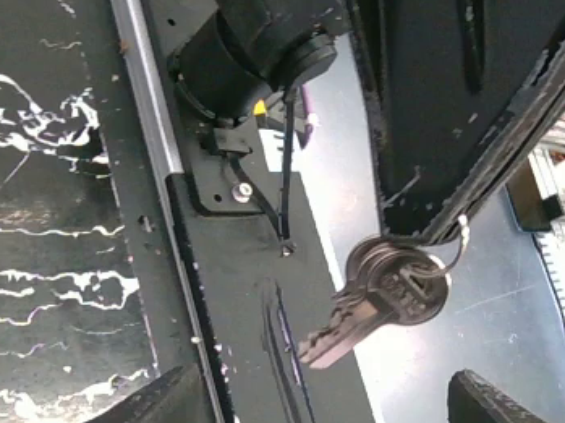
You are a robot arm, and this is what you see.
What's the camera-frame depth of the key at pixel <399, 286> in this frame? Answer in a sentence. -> Relative to the camera, the key at pixel <399, 286> sits at a depth of 13.9 cm.
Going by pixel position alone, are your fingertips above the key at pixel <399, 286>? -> No.
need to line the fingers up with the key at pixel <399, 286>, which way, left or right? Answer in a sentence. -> Compared with the jaws, the key at pixel <399, 286> is off to the right.
